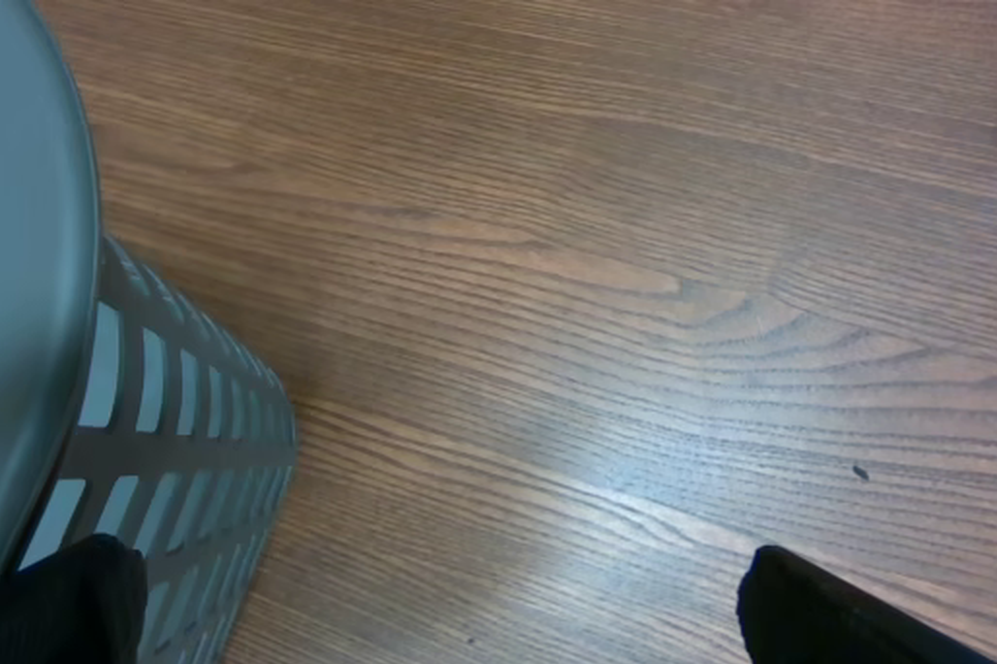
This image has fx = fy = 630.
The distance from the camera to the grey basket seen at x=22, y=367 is 3.1 inches.
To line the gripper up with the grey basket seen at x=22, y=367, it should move 2.0 inches to the left and 1.4 inches up.
